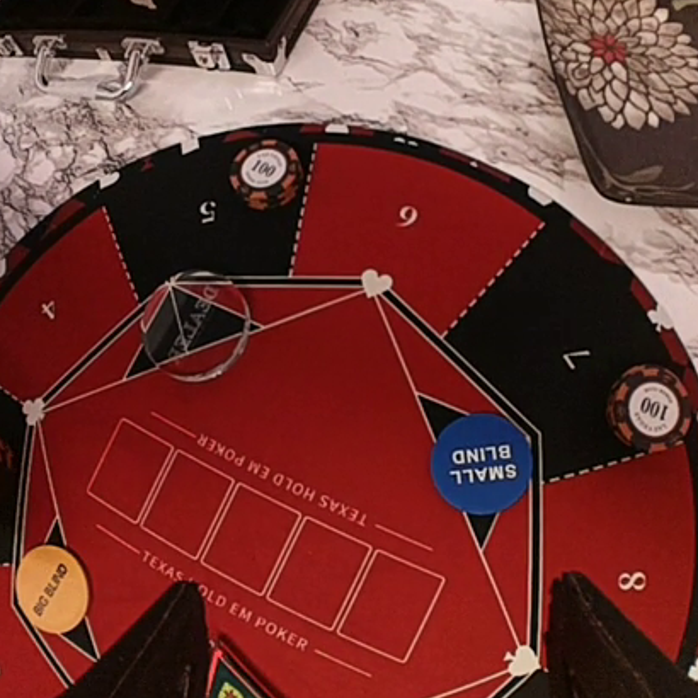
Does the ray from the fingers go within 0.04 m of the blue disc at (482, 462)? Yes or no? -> No.
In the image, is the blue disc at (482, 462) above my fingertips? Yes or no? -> Yes.
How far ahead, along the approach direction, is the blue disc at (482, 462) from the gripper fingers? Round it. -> Around 15 cm to go.
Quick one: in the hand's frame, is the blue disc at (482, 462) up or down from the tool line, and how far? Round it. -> Move 9 cm down.
